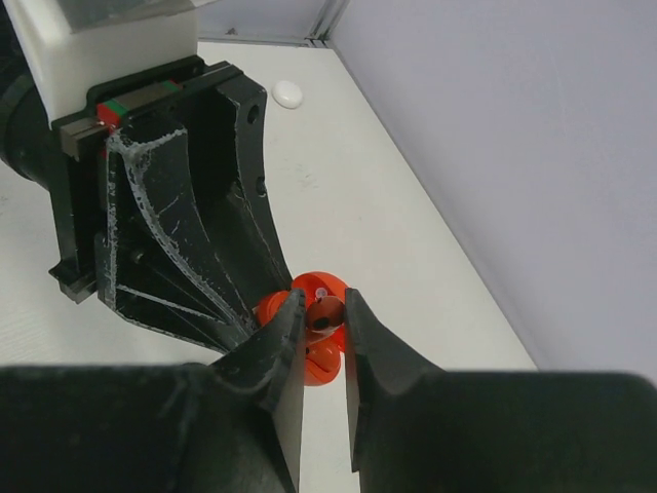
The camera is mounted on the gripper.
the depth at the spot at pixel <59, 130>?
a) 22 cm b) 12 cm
b
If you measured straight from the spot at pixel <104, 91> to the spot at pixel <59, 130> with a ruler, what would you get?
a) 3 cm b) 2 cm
b
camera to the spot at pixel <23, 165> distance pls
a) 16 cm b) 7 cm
a
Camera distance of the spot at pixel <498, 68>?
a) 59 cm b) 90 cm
a
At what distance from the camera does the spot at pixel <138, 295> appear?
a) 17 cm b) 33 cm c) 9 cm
a
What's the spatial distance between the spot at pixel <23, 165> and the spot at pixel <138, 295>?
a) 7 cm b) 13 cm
a
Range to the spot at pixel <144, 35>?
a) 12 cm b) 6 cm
a
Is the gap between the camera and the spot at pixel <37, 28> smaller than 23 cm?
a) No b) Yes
b
